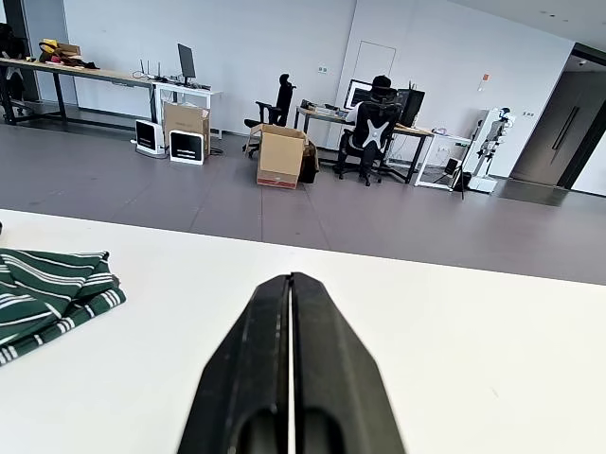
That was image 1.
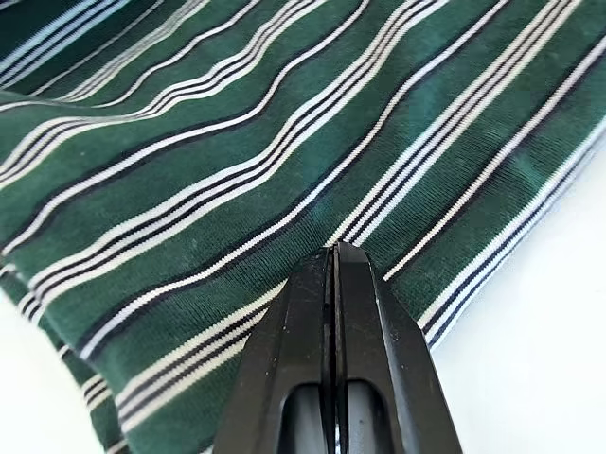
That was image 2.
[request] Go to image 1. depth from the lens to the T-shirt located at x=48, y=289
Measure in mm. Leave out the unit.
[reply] 288
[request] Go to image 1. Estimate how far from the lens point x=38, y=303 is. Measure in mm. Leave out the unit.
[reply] 272
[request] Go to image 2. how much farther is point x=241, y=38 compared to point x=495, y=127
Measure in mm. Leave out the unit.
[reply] 33
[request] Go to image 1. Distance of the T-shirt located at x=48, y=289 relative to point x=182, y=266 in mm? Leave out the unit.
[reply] 134
